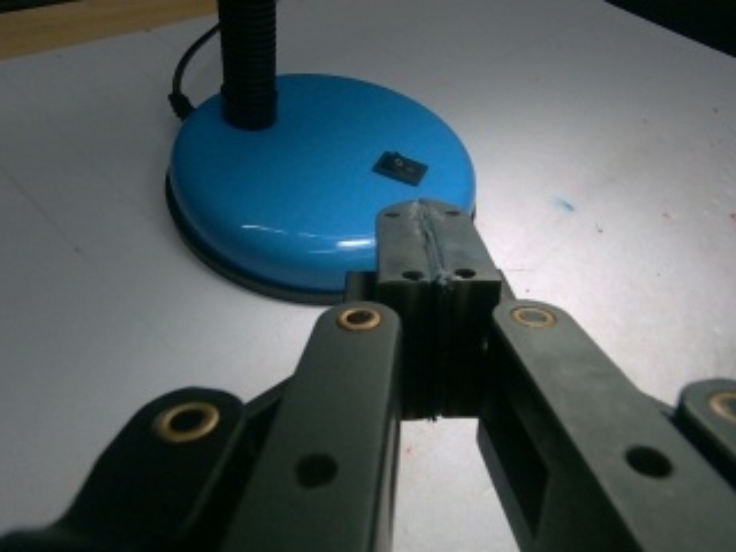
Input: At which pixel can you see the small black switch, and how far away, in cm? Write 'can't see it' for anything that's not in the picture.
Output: x=399, y=169, 22 cm
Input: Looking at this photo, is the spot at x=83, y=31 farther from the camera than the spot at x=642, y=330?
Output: Yes.
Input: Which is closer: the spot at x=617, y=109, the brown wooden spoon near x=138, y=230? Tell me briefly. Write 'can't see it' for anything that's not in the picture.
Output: can't see it
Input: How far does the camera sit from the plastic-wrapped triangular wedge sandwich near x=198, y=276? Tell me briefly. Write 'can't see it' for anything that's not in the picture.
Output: can't see it
